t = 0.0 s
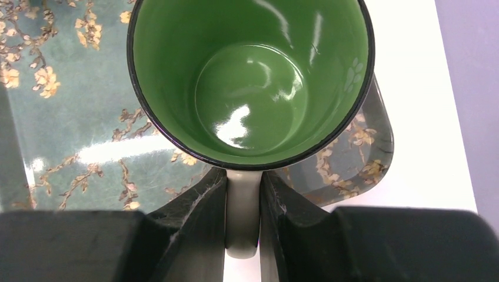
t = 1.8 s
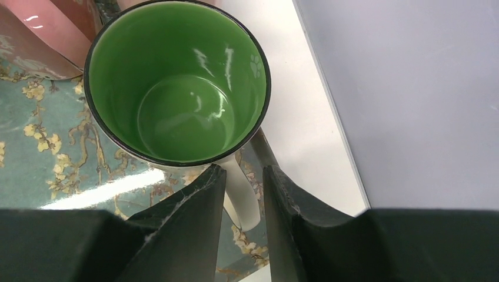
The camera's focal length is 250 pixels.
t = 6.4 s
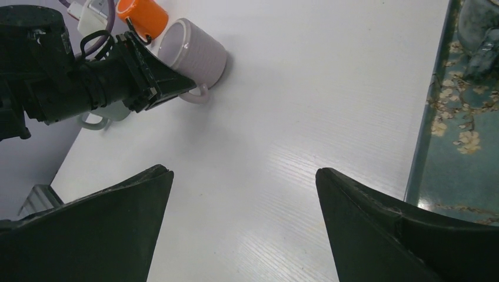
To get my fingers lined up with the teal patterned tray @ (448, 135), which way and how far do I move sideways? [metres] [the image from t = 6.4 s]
0.217 metres to the right.

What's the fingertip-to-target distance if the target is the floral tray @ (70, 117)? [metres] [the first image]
0.156 metres.

